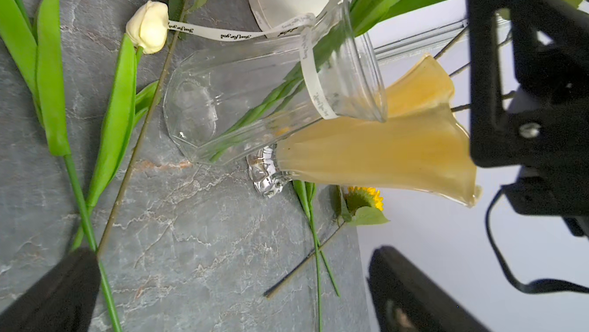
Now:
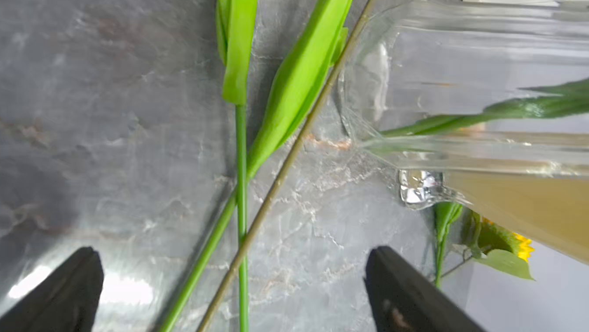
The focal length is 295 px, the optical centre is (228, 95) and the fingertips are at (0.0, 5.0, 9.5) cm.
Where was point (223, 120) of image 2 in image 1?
[60, 171]
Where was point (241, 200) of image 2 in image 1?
[87, 228]
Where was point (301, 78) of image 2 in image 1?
[114, 124]
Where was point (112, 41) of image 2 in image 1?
out of view
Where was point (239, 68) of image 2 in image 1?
[57, 130]
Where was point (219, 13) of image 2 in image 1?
[33, 97]
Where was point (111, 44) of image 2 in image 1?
out of view
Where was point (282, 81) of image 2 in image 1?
[103, 130]
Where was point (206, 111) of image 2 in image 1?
[41, 168]
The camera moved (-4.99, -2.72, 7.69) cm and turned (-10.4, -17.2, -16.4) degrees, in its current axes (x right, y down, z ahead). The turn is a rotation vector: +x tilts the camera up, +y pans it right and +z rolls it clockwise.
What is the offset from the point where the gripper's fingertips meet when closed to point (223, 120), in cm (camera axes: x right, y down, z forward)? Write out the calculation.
Same point in image 1: (60, 171)
Lens distortion: small
Corrected for the turn = (60, 171) rotated by (10.4, 17.2, 16.4) degrees = (158, 79)
Parallax in x = 158 - 223 = -65 px
Pixels from centre = 158 - 228 = -70 px
Depth = (focal length * move right - pixels from centre * move ahead) / parallax = (295 * (-4.99) - (-70) * 7.69) / (-65) = (-1472.05 - (-538.3)) / (-65) = -933.75 / (-65) = 14.4 cm
Right of the camera = (x - centre x) * depth / focal length = (223 - 228) * 14.4 / 295 = -0.2 cm
Down from the camera = (y - centre y) * depth / focal length = (120 - 95) * 14.4 / 295 = 1.2 cm
From the fingertips = (right, down, depth) - fingertips = (-0.2, 1.2, 14.4) - (0.0, 5.0, 9.5) = (-0.2, -3.8, 4.9) cm
Between the fingers? no
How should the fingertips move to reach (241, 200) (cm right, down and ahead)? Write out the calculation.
Same point in image 1: (87, 228)
Lens distortion: small
Corrected for the turn = (87, 228) rotated by (10.4, 17.2, 16.4) degrees = (169, 132)
Parallax in x = 169 - 241 = -72 px
Pixels from centre = 169 - 228 = -59 px
Depth = (focal length * move right - pixels from centre * move ahead) / parallax = (295 * (-4.99) - (-59) * 7.69) / (-72) = (-1472.05 - (-453.71)) / (-72) = -1018.34 / (-72) = 14.1 cm
Right of the camera ≈ 0.6 cm
Down from the camera ≈ 4.7 cm
From the fingertips = (right, down, depth) - fingertips = (0.6, 4.7, 14.1) - (0.0, 5.0, 9.5) = (0.6, -0.3, 4.6) cm
Between the fingers? no
